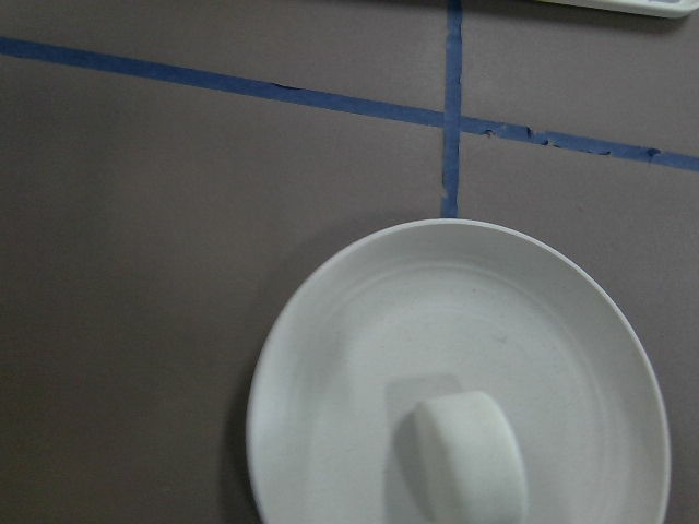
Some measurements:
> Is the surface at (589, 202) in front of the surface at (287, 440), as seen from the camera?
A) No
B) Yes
A
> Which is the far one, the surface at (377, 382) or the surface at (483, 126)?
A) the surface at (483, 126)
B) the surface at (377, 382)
A
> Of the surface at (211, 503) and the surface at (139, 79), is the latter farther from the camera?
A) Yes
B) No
A
